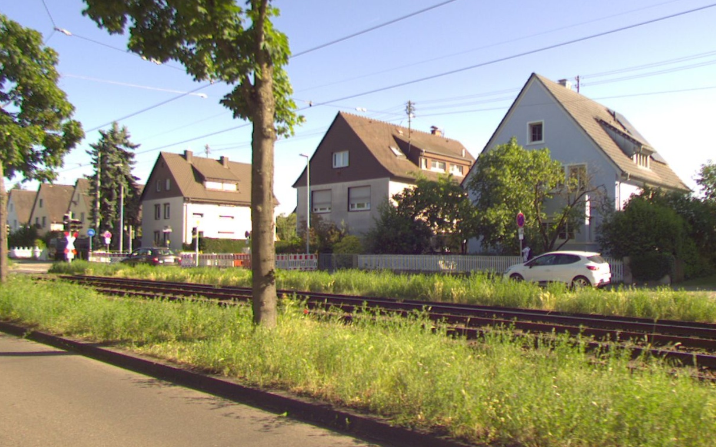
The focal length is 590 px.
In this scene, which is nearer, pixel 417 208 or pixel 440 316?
pixel 440 316

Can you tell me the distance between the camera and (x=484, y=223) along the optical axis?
27.7 meters

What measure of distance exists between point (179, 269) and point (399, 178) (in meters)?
17.9

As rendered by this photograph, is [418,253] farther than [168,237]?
No

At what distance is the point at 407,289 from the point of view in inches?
675

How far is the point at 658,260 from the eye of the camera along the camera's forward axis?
2198cm

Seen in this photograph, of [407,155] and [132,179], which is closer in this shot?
[407,155]

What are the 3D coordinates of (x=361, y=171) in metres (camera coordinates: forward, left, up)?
(42.38, -0.31, 3.64)

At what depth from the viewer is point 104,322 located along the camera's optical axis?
30.8 ft

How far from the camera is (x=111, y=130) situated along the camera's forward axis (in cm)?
6391

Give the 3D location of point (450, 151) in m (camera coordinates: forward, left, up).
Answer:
(52.16, -8.37, 6.27)

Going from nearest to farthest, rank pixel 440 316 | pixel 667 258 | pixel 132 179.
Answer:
1. pixel 440 316
2. pixel 667 258
3. pixel 132 179

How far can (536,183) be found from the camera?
26.6 metres

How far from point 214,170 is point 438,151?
2900 cm

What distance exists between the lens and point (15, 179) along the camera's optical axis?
16.3m

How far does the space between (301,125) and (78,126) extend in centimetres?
995

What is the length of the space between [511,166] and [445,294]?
14218 mm

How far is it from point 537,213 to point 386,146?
1929 cm

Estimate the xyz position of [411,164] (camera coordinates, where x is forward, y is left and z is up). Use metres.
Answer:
(44.45, -4.15, 4.38)

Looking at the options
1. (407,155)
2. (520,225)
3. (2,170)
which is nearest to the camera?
(2,170)

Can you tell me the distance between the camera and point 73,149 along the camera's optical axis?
16024mm

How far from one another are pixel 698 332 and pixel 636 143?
89.1ft

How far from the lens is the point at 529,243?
2724 centimetres
